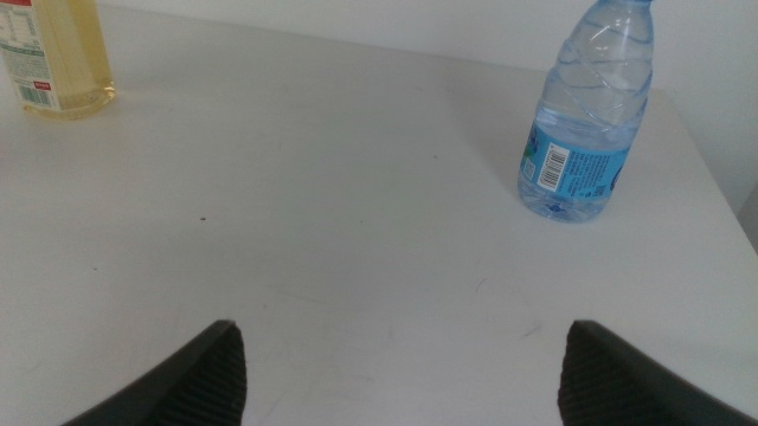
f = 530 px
| fingertip plane to the bottle located at <593, 101> | 23 cm. |
| lateral correction for the bottle located at <593, 101> | Right. |
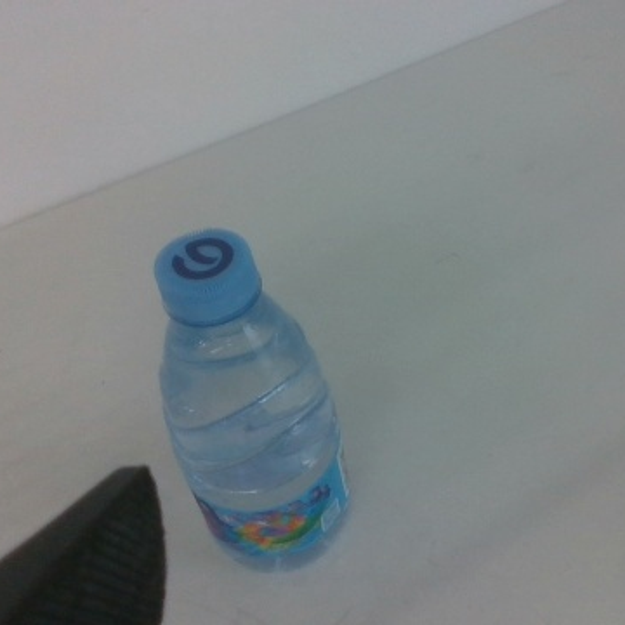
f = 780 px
| fingertip plane to the bottle | 14 cm. |
| lateral correction for the bottle | Left. |
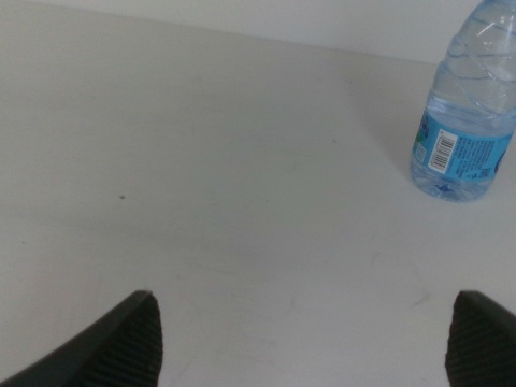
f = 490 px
| fingertip plane to the bottle | 23 cm. |
| lateral correction for the bottle | Right. |
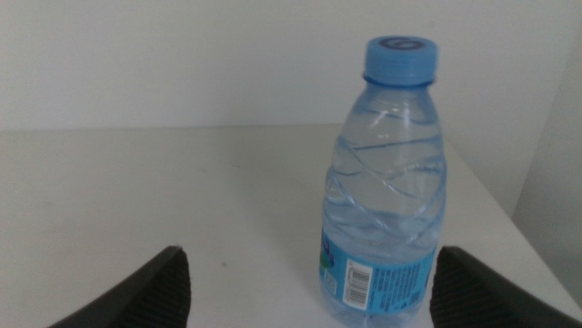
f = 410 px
| fingertip plane to the bottle | 8 cm. |
| lateral correction for the ribbed blue cap | Right. |
